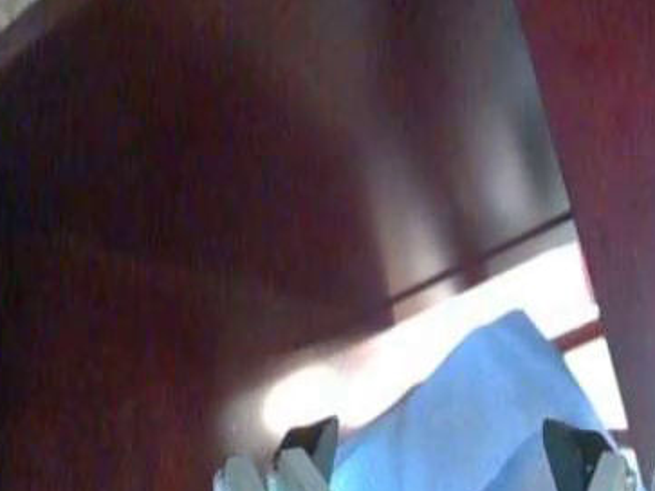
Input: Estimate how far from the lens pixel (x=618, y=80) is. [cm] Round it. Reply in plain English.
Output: From where the picture was taken, pixel (x=618, y=80) is about 25 centimeters away.
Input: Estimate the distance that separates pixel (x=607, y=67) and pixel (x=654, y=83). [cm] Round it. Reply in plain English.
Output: Straight-line distance, pixel (x=607, y=67) to pixel (x=654, y=83): 2 centimeters.
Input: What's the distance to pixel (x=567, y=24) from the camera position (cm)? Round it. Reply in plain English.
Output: The camera is separated from pixel (x=567, y=24) by 27 centimeters.
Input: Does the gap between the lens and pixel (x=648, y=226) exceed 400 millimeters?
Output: no
